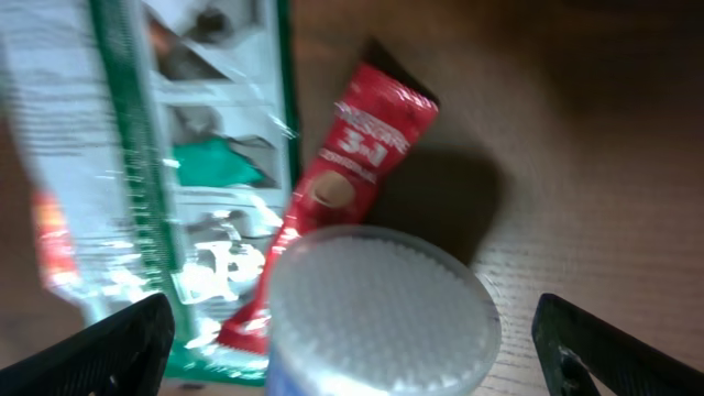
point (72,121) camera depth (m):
0.16
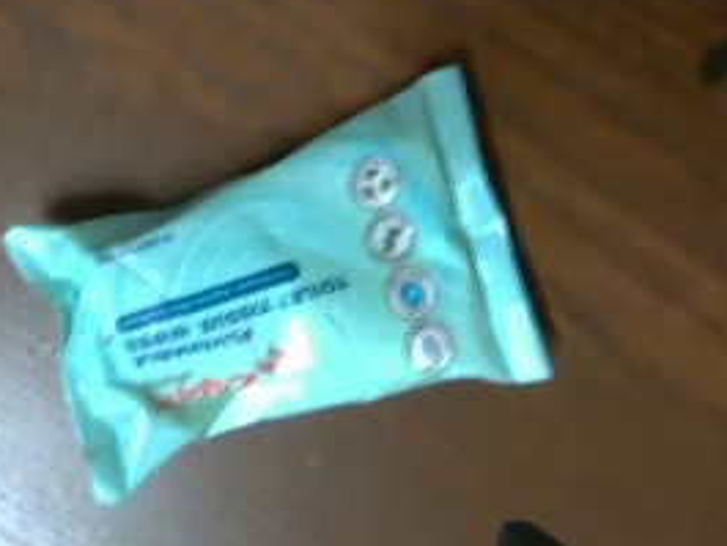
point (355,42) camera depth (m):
0.26
